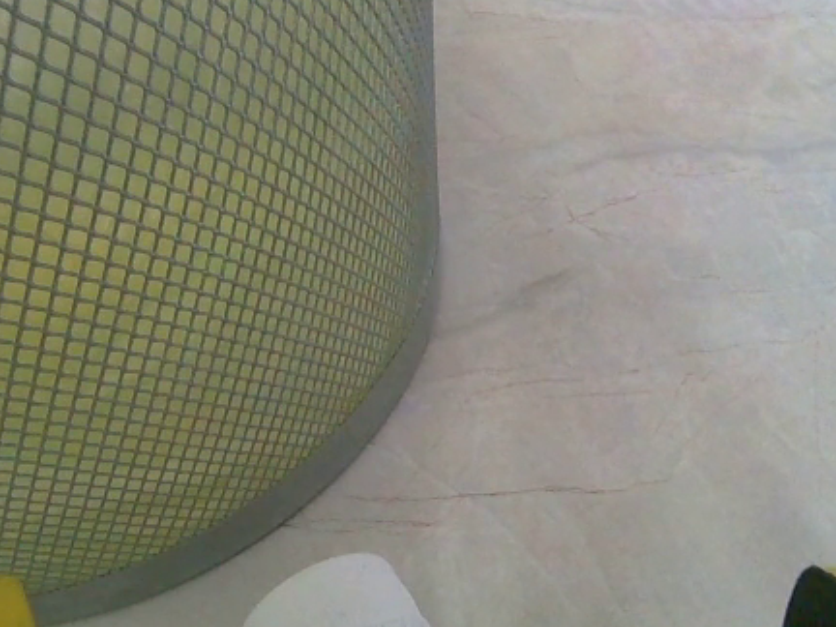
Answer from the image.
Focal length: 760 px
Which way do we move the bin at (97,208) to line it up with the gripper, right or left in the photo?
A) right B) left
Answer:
A
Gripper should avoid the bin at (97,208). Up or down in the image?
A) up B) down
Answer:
B
